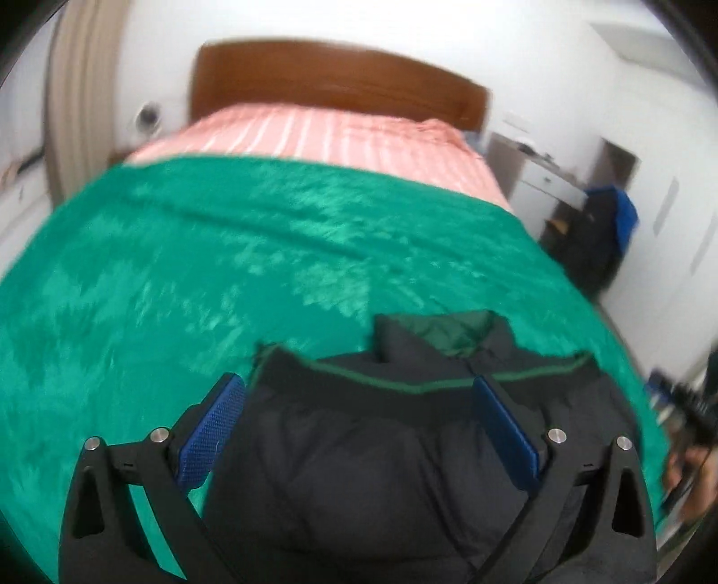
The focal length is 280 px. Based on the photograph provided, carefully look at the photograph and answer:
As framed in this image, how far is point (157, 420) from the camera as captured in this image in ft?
0.633

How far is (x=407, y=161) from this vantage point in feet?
3.636

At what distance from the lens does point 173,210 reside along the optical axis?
1.482 ft

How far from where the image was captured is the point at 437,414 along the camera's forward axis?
9.15 inches

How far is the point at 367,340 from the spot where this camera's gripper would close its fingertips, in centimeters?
20.2

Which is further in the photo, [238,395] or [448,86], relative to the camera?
[448,86]

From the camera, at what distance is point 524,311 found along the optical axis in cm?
45.1

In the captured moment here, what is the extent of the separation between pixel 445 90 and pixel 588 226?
123.4cm

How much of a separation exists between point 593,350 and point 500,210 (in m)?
0.633

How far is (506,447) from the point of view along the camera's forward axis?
7.3 cm

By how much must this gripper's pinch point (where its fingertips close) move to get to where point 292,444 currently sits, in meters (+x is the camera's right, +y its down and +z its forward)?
(-0.054, 0.084, 0.066)

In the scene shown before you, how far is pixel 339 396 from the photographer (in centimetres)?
23.9

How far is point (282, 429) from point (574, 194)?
217.4 cm

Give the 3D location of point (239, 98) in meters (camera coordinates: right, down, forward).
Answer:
(-0.710, -1.168, 1.222)

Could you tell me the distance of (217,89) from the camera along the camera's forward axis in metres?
1.161

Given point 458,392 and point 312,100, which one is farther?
point 312,100

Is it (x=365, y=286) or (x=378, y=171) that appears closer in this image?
(x=365, y=286)

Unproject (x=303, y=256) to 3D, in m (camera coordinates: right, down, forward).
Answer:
(-0.087, -0.061, 0.425)

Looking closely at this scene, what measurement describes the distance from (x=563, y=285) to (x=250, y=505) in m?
0.777

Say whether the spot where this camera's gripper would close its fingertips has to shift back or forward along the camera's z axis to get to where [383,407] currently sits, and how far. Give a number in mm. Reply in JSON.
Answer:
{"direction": "forward", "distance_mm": 104}

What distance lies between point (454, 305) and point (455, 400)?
7.99 inches

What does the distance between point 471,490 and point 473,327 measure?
21.8 centimetres

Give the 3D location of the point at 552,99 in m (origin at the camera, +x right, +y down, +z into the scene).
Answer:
(1.526, -1.553, 1.369)

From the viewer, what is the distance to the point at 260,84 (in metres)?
1.194

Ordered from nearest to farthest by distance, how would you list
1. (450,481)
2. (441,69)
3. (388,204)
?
(450,481)
(388,204)
(441,69)

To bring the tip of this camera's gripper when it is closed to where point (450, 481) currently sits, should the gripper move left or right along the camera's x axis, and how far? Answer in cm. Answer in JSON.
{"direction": "right", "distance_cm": 7.5}

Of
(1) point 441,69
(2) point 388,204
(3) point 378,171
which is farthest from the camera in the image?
(1) point 441,69
